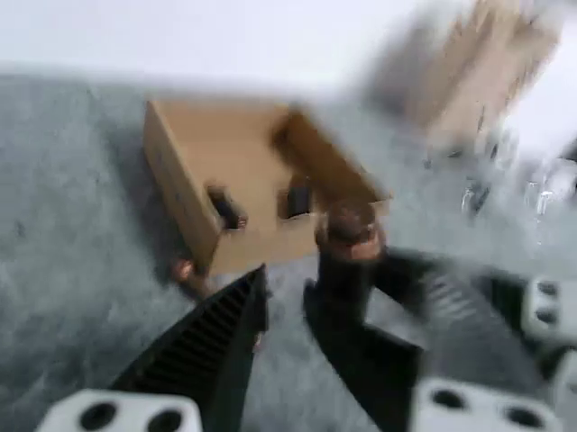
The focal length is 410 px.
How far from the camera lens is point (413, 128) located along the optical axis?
1.980ft

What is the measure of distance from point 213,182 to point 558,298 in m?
0.288

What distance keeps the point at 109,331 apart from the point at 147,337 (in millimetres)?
21

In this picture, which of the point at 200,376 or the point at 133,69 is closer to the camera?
the point at 200,376

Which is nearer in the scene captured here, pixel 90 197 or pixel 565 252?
pixel 90 197

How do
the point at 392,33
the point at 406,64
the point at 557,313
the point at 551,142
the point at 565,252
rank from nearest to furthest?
1. the point at 557,313
2. the point at 565,252
3. the point at 392,33
4. the point at 406,64
5. the point at 551,142

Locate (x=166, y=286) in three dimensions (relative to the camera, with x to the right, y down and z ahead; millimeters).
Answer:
(-80, 46, 266)

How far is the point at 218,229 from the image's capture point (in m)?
0.241

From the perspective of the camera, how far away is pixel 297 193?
0.359 meters

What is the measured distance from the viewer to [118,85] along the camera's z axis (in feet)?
1.416

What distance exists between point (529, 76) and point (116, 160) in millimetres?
594

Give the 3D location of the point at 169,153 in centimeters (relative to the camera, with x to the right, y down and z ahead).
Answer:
(-8.5, -4.5, 29.2)

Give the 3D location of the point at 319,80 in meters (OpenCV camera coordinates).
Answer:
(0.043, -0.188, 0.562)

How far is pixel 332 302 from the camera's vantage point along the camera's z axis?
0.130 metres

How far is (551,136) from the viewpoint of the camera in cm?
104.8

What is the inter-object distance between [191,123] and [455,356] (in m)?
0.324

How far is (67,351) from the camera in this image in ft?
0.710

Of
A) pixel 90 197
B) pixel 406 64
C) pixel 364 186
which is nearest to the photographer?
pixel 90 197

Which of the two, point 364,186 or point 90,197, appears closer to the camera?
point 90,197

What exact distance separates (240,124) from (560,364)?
1.093 ft

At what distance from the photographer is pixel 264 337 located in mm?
261

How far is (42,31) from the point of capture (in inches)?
14.55

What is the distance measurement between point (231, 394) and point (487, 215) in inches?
18.62
